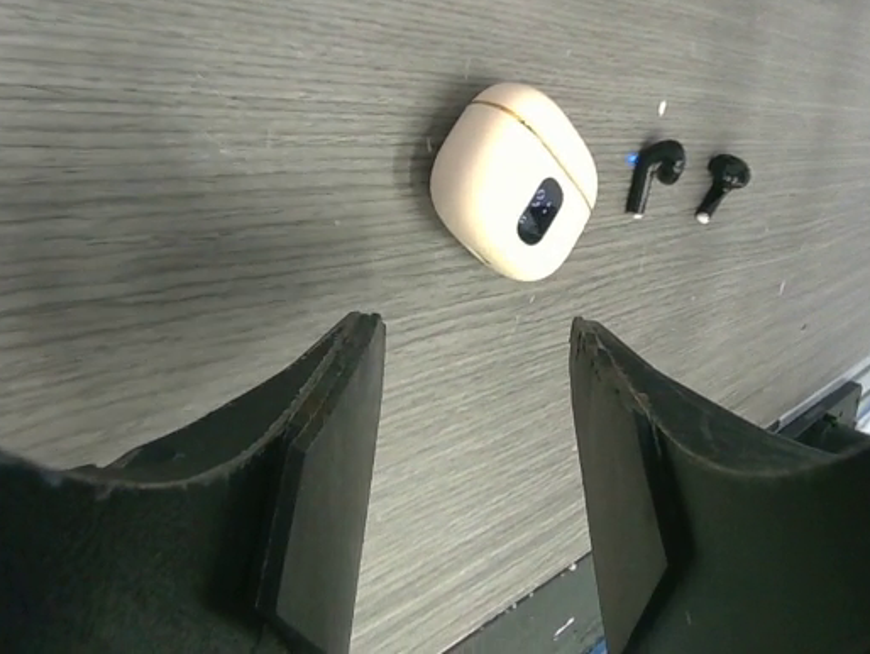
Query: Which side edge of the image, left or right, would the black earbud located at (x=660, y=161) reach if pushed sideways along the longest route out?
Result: left
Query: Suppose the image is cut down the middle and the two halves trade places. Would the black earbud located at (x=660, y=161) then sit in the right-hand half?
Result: no
